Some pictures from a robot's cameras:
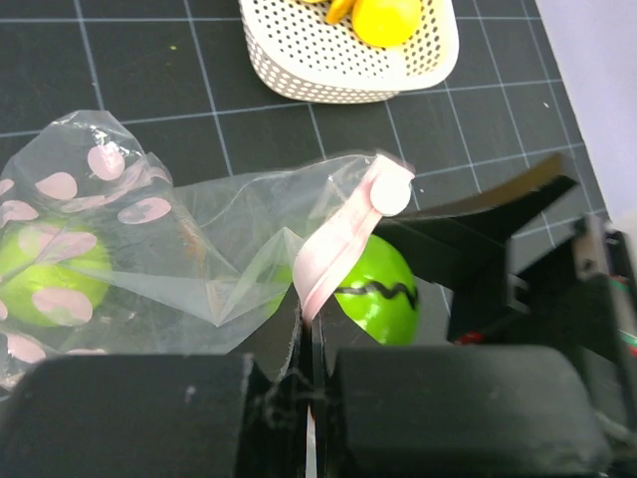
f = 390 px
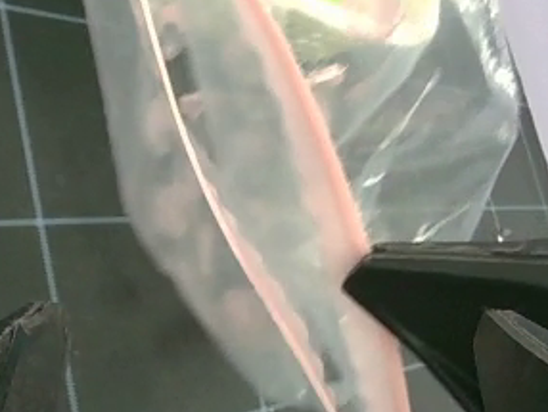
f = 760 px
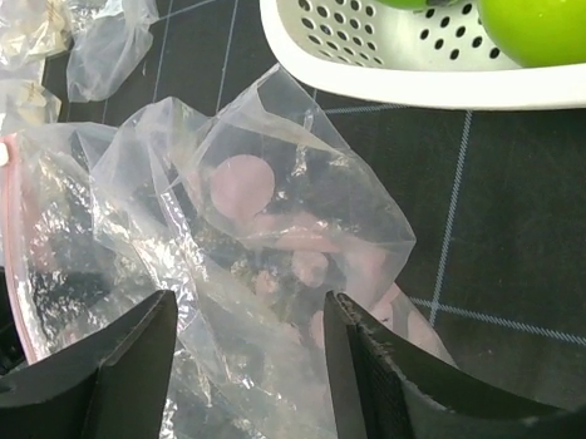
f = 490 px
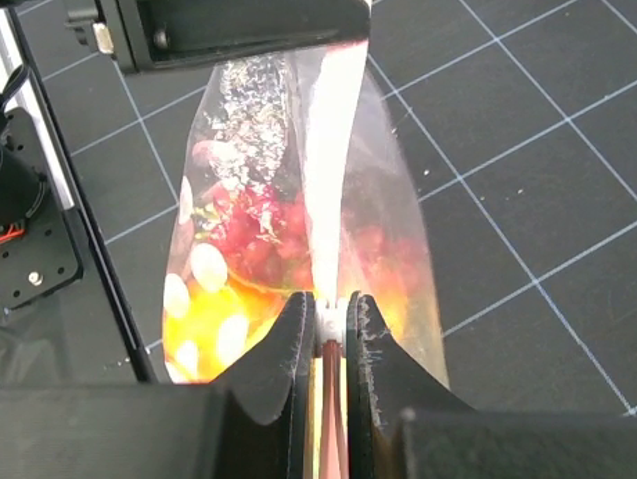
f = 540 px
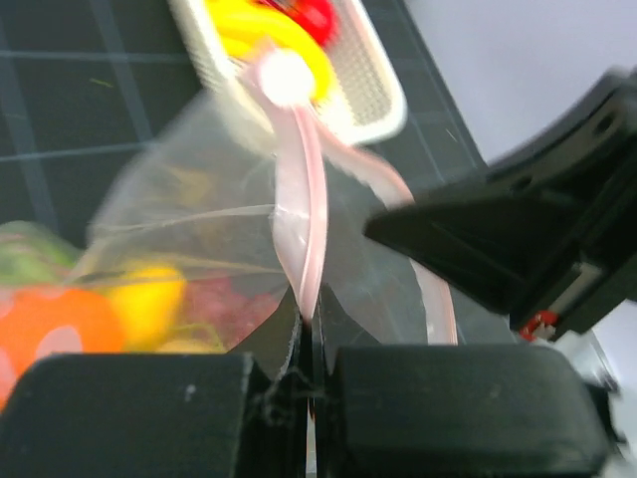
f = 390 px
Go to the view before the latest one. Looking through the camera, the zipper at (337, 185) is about 162 millimetres away.
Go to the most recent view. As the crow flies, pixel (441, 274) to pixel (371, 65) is 408 millimetres.
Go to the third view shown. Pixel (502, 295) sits 236 millimetres from the camera.
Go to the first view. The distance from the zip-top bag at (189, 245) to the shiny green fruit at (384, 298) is 226 millimetres.
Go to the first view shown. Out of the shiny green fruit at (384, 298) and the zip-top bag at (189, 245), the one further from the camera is the zip-top bag.
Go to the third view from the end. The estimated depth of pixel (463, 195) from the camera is 257 millimetres.
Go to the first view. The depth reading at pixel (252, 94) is 425 millimetres.
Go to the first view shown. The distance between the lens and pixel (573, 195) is 585 millimetres.
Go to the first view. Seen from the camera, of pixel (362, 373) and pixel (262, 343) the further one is pixel (262, 343).
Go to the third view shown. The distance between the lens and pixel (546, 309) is 223 millimetres.
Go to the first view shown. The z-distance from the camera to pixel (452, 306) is 233 millimetres.
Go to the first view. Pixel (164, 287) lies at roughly 330 millimetres from the camera.
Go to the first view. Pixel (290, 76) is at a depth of 377 millimetres.
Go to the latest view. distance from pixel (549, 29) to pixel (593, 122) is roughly 634 millimetres
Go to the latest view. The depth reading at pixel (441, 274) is 192 millimetres.
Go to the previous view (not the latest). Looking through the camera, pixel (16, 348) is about 442 millimetres away.
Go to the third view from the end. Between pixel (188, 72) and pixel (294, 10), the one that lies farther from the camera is pixel (188, 72).
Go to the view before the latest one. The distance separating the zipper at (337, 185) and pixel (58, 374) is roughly 359 millimetres.
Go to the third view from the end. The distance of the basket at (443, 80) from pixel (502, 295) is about 113 millimetres.
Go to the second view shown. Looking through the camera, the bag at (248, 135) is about 196 millimetres away.
